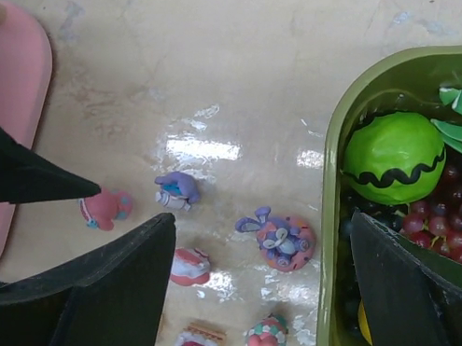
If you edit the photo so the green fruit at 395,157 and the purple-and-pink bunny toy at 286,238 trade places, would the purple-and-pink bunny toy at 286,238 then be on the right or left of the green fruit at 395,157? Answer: Right.
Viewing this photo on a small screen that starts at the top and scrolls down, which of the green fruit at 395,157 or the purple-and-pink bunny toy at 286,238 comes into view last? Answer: The purple-and-pink bunny toy.
